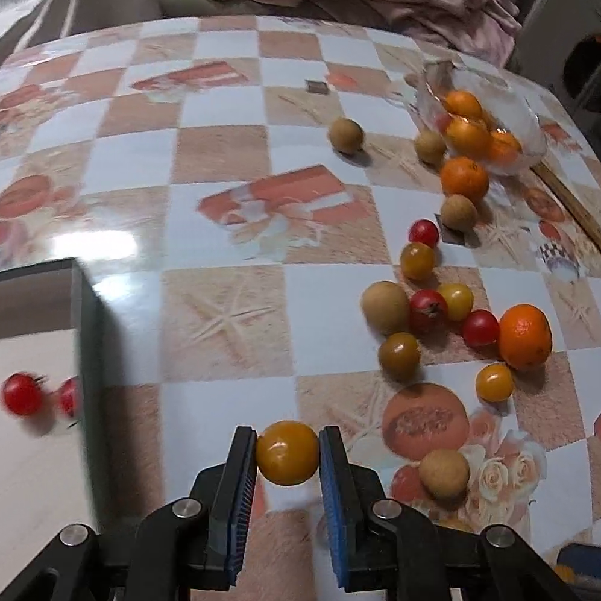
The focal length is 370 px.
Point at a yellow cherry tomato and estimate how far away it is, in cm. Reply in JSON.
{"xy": [288, 453], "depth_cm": 11.2}
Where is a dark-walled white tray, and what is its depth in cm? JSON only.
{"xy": [89, 317], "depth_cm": 15.9}
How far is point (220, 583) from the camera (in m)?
0.067
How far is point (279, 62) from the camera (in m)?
0.287
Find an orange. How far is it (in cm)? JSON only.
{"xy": [524, 336], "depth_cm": 17.7}
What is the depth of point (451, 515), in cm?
16.7
